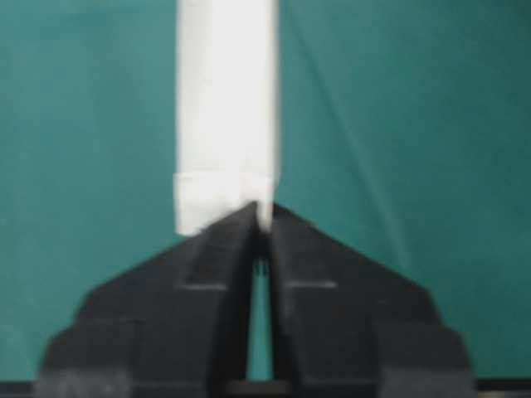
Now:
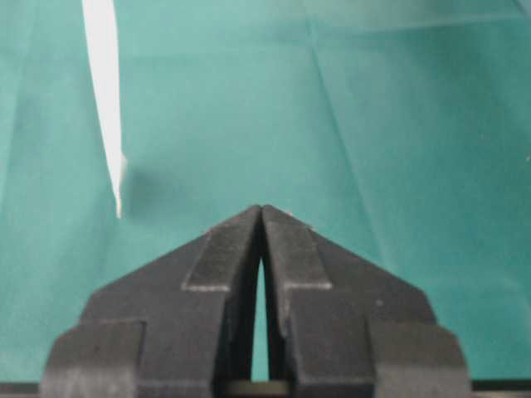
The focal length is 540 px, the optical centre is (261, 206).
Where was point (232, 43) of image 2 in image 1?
out of view
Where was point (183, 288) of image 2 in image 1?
on the gripper
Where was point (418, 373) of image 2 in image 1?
on the gripper
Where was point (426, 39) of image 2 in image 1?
out of view
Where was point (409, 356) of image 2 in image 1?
on the gripper
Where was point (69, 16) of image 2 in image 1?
out of view
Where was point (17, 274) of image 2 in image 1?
out of view
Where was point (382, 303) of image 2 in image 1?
on the gripper
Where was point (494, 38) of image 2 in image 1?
out of view
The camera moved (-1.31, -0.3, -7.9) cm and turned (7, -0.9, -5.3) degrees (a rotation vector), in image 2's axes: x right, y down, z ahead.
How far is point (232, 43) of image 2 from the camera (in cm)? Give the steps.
Same point in image 1: out of view, so can't triangulate
Depth ≈ 47.6 cm
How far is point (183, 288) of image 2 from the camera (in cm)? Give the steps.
Same point in image 1: it moves with the camera, so can't triangulate
Depth ≈ 9.3 cm
